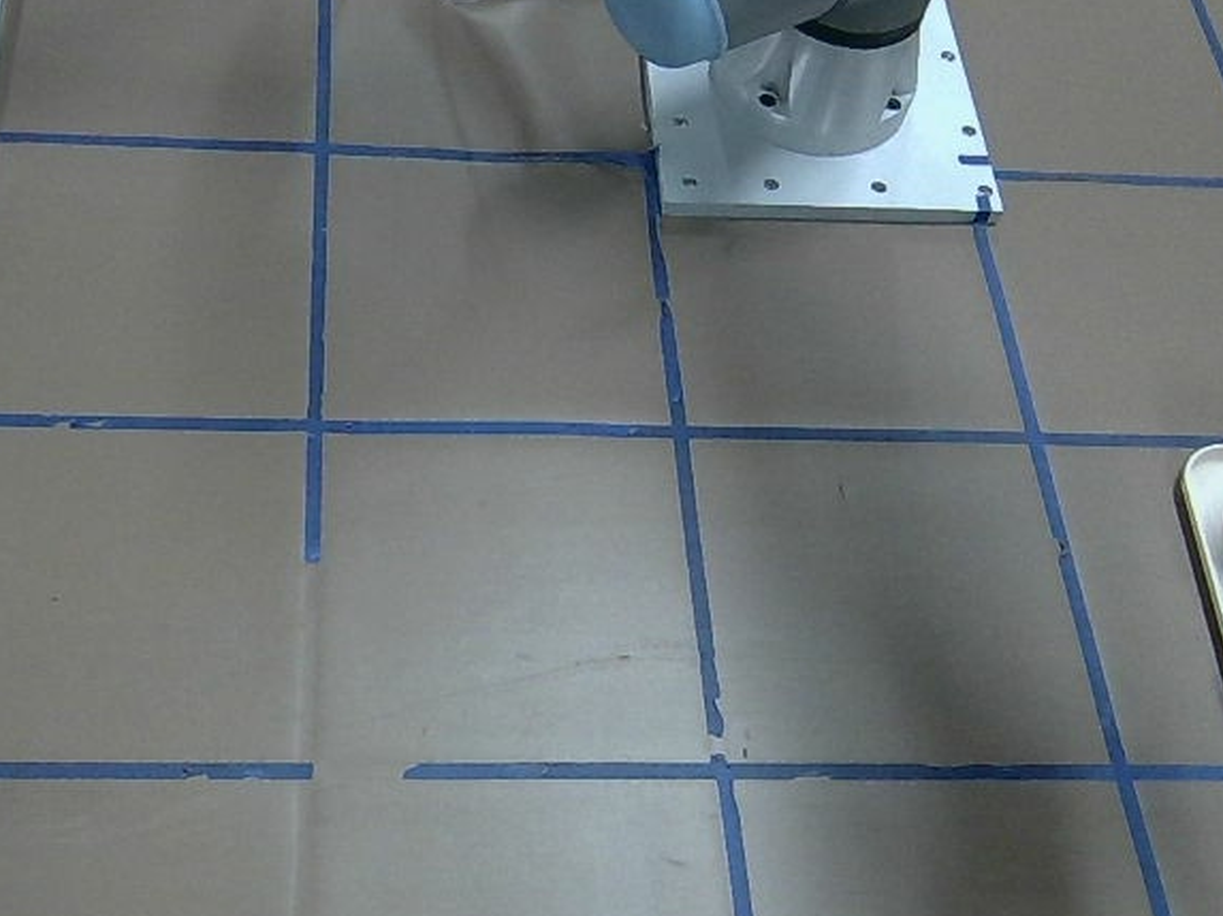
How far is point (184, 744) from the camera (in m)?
0.86
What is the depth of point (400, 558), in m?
0.93
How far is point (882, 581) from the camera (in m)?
0.93
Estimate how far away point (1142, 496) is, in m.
0.98
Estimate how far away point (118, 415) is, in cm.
96.9
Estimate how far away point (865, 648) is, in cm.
90.6
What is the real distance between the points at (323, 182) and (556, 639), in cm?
39.8
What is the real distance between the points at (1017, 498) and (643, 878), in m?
0.37
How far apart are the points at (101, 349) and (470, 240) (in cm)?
26.8
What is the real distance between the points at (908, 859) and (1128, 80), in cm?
68.9
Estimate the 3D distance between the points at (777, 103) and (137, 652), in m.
0.61
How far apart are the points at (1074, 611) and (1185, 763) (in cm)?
11.0
